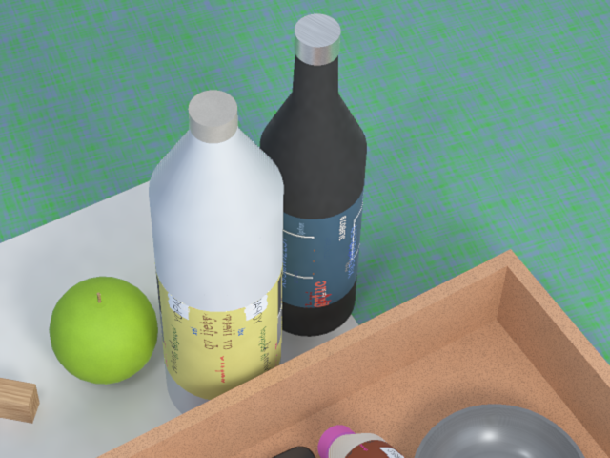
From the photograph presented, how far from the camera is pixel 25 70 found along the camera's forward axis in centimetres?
141.0

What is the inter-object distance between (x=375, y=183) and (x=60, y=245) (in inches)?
10.57

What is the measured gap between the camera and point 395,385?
47.71 inches

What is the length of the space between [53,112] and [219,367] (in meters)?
0.364

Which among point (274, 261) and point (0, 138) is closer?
point (274, 261)

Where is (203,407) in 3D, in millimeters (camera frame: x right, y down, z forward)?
(-71, 126, 1113)

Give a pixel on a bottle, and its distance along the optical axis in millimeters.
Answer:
(317, 185), 1093 millimeters

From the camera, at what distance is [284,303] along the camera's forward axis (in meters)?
1.214

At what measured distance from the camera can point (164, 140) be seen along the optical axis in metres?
1.363

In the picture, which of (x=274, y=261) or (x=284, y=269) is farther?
(x=284, y=269)

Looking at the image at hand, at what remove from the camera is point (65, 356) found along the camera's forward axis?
46.03 inches

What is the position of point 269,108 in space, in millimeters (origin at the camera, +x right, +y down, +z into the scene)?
(-31, -106, 1389)

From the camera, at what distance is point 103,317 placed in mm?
1160

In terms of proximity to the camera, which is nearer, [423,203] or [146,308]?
[146,308]

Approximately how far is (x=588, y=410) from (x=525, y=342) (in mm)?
78

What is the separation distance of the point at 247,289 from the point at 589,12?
56.6cm

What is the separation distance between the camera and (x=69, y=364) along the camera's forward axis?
1173 mm

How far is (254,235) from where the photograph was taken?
39.87 inches
